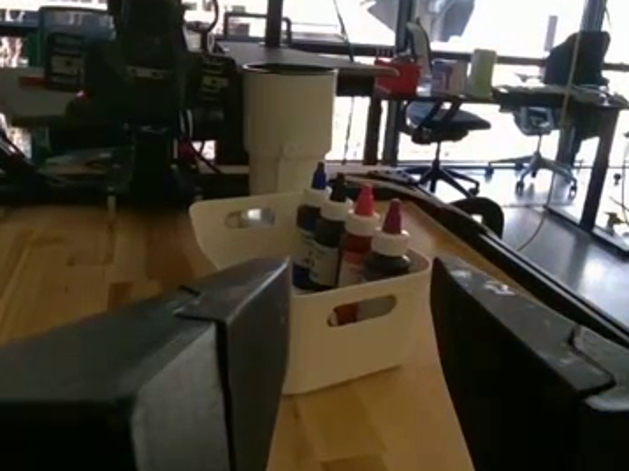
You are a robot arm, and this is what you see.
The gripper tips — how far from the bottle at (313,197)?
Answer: About 43.6 centimetres from the bottle at (313,197).
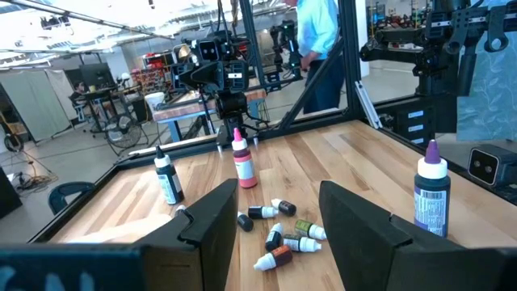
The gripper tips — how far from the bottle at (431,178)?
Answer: About 24.5 centimetres from the bottle at (431,178).
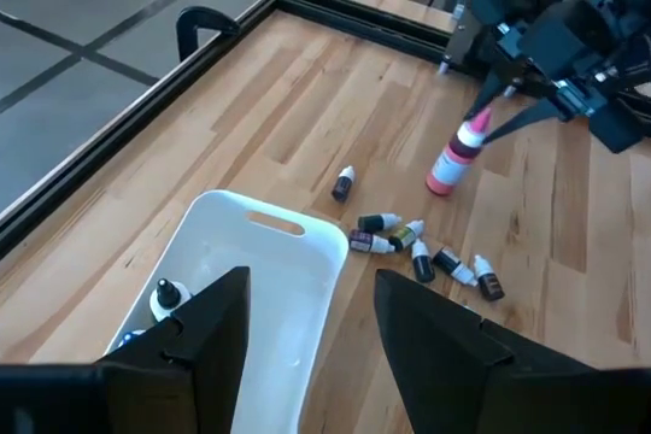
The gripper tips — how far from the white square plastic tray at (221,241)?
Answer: About 29.7 centimetres from the white square plastic tray at (221,241).
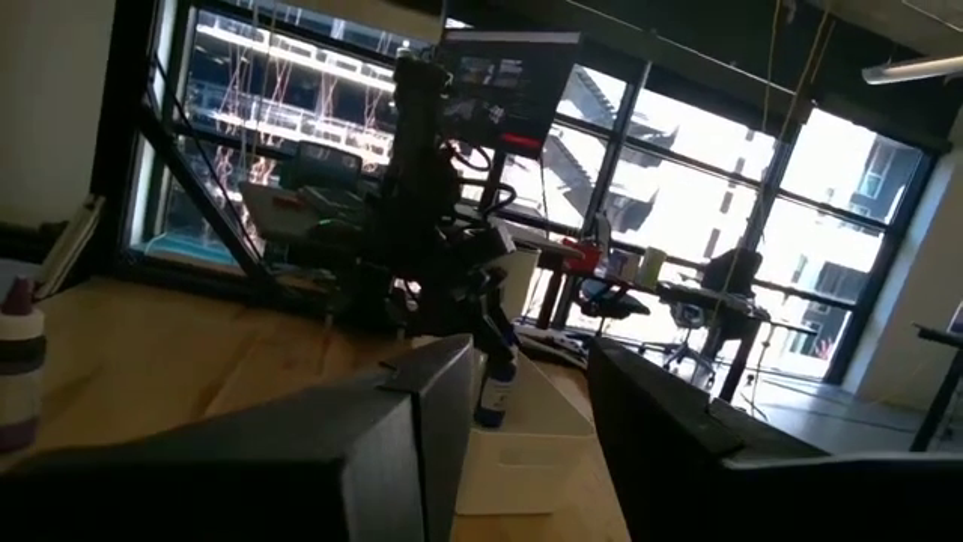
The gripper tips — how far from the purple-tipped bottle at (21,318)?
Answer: About 38.7 centimetres from the purple-tipped bottle at (21,318).
